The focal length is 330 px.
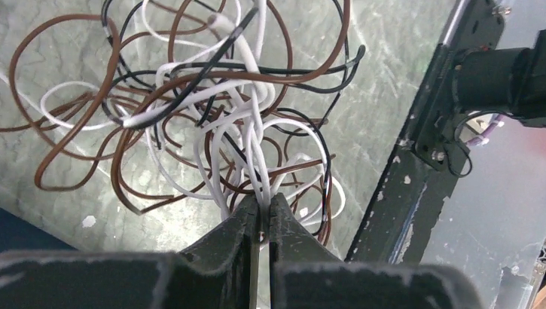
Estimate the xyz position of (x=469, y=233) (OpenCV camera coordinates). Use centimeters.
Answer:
(27.1, 10.9, 43.7)

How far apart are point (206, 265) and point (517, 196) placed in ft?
1.953

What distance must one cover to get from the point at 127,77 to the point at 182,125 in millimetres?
43

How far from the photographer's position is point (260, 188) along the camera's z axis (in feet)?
0.444

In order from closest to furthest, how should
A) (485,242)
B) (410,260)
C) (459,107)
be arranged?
(459,107)
(410,260)
(485,242)

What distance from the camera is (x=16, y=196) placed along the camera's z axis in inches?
6.86

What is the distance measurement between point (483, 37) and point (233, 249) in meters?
0.405

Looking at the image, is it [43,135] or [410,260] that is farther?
[410,260]

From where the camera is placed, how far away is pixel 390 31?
0.296 m

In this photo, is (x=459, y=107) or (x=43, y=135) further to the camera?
(x=459, y=107)

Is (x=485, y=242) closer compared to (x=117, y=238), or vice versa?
(x=117, y=238)

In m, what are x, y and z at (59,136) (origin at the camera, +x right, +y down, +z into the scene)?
(-0.117, -0.010, 0.180)

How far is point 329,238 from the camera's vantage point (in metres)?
0.301

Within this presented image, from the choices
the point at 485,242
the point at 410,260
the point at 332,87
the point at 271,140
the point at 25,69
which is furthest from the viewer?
the point at 485,242

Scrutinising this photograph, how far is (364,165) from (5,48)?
0.271 meters

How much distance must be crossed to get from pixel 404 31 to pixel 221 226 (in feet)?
0.940

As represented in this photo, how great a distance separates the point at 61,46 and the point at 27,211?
0.297ft

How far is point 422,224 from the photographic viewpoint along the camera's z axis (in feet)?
1.215

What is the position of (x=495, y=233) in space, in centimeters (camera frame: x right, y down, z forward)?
(34.0, 12.0, 48.2)

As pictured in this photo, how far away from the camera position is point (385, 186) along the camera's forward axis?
1.078 ft

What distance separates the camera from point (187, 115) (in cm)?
21.2

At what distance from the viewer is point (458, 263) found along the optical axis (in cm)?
43.4

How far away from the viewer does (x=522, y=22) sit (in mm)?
413
